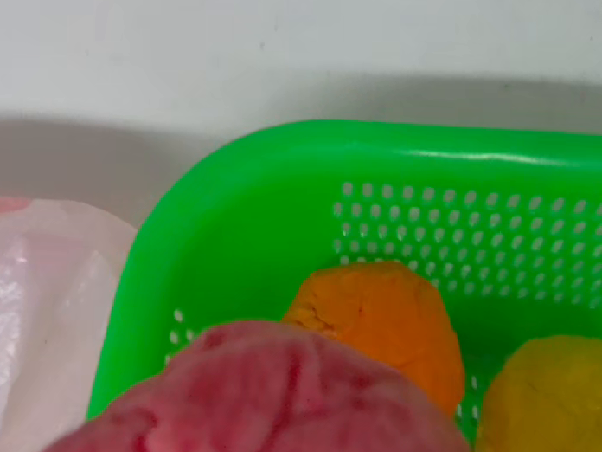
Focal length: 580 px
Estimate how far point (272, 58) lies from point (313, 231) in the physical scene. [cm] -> about 14 cm
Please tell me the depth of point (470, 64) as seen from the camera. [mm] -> about 330 mm
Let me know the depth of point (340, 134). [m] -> about 0.21 m
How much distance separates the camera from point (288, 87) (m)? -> about 0.33 m
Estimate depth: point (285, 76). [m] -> about 0.34 m
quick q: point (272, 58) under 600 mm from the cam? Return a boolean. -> true
